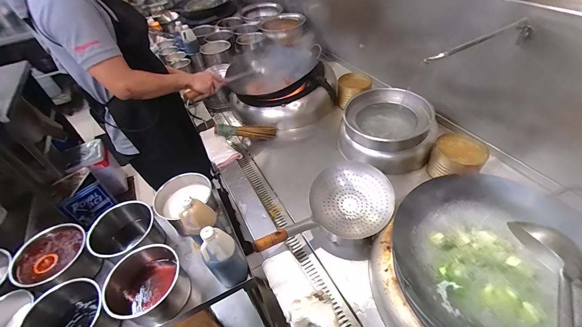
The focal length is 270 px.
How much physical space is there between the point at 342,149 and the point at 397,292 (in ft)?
1.959

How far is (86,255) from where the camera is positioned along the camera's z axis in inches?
28.06

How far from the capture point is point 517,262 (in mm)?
599

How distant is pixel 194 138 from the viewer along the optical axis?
1.092 meters

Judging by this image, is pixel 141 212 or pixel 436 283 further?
pixel 141 212

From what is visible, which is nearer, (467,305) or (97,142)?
(467,305)

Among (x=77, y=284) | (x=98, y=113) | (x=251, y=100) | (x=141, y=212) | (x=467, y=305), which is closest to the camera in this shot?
(x=467, y=305)

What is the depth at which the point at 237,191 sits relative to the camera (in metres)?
0.949

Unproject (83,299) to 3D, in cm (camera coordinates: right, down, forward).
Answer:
(-52.2, 34.3, 68.4)

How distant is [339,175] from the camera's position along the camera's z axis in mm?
899

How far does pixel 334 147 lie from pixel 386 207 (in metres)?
0.379

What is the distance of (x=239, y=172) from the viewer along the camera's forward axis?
101.0cm

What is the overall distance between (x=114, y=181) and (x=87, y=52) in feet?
4.387

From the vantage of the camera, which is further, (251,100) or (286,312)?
(251,100)

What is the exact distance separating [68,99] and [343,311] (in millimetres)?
2572

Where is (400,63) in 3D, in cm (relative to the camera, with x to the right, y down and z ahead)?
(51.0, -46.2, 126.5)

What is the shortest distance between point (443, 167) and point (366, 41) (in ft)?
2.455

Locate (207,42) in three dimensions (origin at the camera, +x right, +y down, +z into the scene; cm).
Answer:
(-48.8, -70.6, 158.5)

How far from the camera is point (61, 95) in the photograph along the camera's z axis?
216.2 centimetres

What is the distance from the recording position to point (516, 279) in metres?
0.586

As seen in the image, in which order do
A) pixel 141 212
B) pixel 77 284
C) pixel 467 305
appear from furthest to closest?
pixel 141 212 > pixel 77 284 > pixel 467 305

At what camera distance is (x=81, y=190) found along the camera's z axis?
1482mm

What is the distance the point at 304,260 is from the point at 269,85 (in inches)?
28.15
